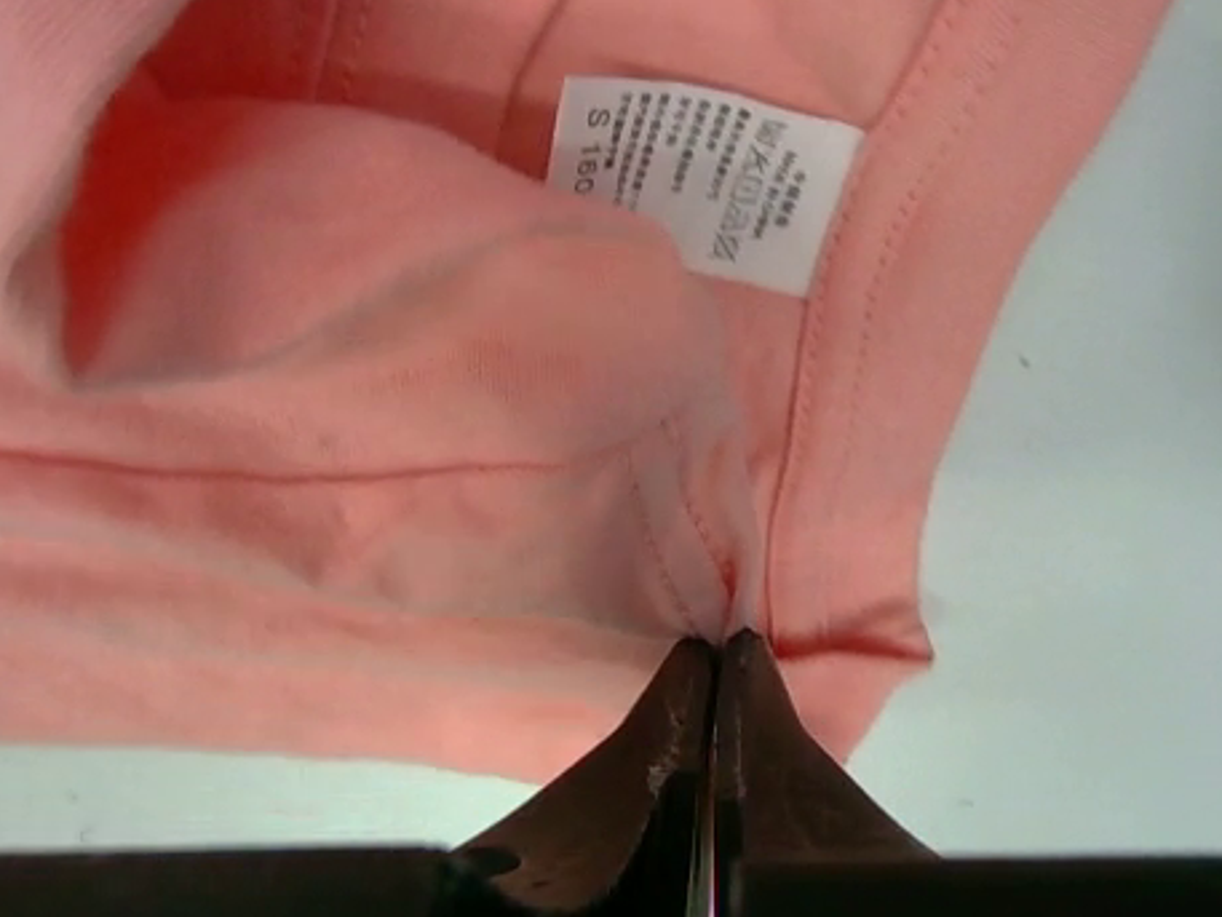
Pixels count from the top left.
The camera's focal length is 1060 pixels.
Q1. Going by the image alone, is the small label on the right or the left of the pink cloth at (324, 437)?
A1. right

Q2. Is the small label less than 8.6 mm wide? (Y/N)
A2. N.

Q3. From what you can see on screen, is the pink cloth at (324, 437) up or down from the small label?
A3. down

